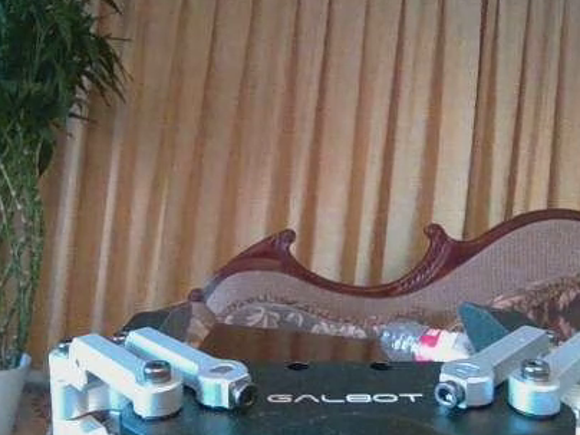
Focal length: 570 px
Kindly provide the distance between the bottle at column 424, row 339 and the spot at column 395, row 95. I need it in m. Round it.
2.0 metres
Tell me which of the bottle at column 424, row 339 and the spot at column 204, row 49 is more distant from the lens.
the spot at column 204, row 49
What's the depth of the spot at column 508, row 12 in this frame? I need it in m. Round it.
2.6 metres
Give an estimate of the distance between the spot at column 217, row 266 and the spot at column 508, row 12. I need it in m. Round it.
1.9 metres
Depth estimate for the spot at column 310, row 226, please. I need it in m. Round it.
2.7 metres
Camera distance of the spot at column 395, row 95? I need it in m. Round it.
2.7 metres
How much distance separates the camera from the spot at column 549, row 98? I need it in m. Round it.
2.7 metres
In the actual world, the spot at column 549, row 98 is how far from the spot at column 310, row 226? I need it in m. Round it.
1.3 metres
